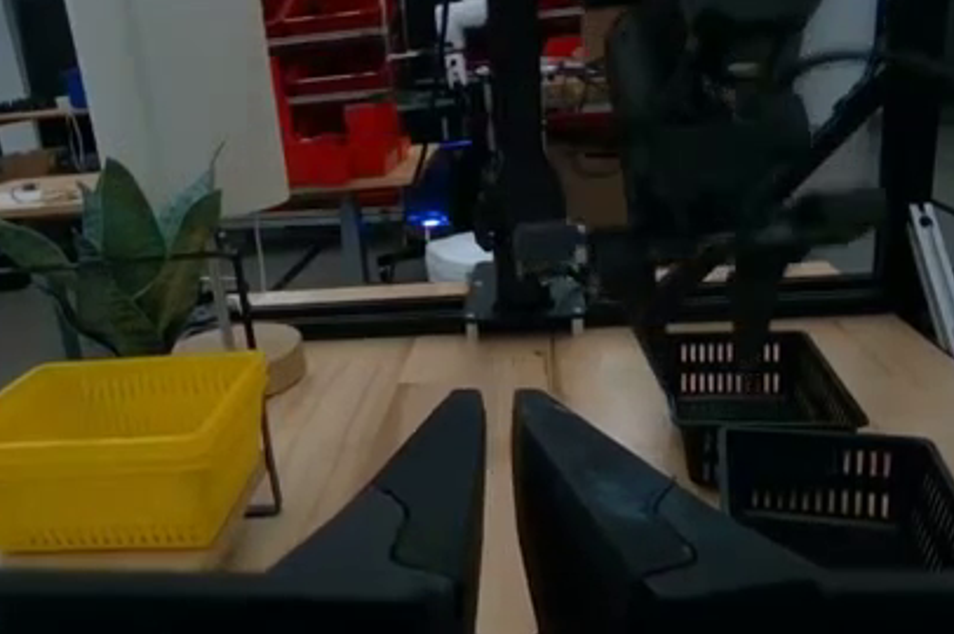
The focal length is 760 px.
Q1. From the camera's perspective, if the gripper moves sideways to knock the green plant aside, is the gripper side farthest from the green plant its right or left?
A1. Right

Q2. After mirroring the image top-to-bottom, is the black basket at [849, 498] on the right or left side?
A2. Right

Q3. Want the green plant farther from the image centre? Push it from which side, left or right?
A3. Right

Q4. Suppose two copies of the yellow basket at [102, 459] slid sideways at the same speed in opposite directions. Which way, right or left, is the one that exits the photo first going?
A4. Left

